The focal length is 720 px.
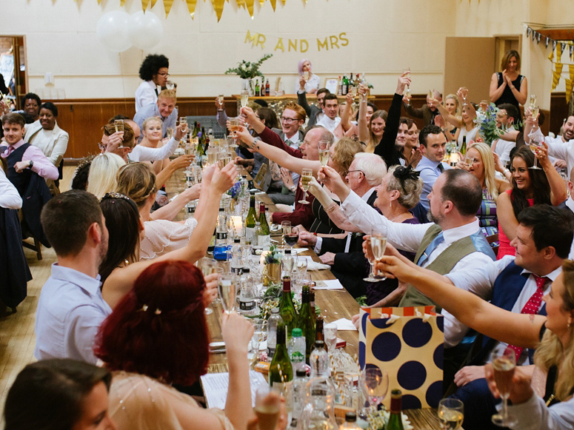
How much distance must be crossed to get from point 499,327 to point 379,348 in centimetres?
64

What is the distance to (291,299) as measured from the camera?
2826mm

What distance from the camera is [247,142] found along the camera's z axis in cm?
462

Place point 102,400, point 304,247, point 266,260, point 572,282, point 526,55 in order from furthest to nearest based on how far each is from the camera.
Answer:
point 526,55
point 304,247
point 266,260
point 572,282
point 102,400

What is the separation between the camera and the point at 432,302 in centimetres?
291

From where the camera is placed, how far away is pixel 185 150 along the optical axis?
21.3ft

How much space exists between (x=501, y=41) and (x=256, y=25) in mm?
4147

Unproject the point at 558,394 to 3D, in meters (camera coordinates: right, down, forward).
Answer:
(0.84, 0.56, 2.22)

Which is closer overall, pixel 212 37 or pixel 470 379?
pixel 470 379

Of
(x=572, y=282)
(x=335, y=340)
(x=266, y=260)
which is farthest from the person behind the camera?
(x=266, y=260)

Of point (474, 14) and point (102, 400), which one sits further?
point (474, 14)

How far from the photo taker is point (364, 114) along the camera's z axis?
6629mm

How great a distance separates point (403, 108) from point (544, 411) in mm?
9365

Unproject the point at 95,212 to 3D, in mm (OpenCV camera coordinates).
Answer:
(-645, -10, 2453)

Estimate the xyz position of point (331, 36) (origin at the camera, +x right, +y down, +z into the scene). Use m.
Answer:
(0.79, -3.16, 12.68)

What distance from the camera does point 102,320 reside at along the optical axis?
2.32 m

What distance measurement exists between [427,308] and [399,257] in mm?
645

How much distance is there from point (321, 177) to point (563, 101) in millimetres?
7667

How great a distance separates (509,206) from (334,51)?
8885 millimetres

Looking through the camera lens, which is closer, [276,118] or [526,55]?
[276,118]

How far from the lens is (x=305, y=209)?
5.07 m

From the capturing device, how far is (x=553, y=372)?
2.30 m

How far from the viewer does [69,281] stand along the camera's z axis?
2.37 meters
